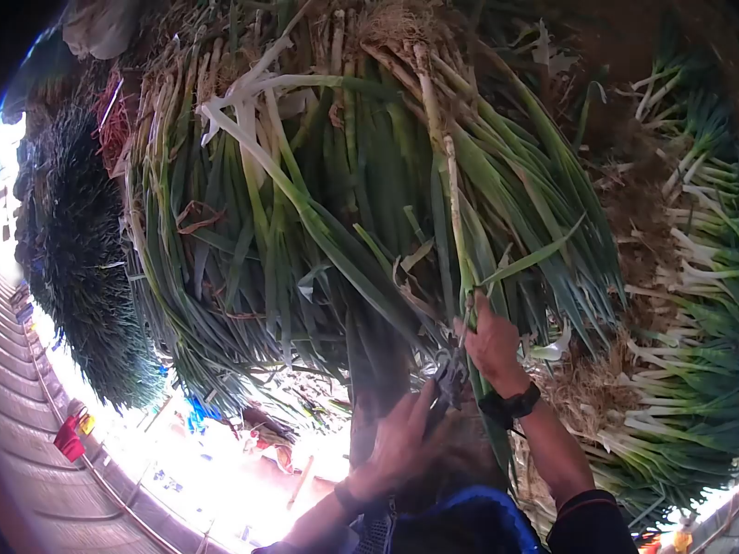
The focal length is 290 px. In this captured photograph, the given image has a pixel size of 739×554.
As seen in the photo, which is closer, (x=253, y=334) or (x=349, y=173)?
(x=349, y=173)

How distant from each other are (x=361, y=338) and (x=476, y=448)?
36.3 cm

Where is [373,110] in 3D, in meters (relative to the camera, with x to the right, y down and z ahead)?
(0.001, -0.333, 0.498)

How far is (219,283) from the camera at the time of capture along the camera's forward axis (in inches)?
23.52

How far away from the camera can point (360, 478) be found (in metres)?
0.33

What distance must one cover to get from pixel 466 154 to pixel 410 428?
477 mm

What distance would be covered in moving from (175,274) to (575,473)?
849 millimetres

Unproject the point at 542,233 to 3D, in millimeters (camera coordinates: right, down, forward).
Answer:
(352, -93, 501)

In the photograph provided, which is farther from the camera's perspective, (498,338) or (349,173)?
(349,173)

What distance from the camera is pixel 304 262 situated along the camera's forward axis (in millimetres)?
603

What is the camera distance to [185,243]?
0.56 metres

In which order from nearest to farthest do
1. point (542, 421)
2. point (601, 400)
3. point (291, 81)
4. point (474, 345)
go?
point (542, 421), point (474, 345), point (291, 81), point (601, 400)

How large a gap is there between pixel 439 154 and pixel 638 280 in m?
0.77

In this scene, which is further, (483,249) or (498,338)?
(483,249)

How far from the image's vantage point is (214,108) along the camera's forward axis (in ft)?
1.40

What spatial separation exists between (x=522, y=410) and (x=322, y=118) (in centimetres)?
63.3

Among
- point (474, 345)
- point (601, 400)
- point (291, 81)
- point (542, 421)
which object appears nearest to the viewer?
point (542, 421)

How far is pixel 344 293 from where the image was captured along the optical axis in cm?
62.9

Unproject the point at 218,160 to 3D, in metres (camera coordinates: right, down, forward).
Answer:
(-0.334, -0.251, 0.518)

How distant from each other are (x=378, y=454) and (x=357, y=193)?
0.46 m

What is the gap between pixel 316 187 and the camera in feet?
1.90

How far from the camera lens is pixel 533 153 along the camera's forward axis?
51.5 centimetres

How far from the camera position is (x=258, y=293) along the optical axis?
0.63 m
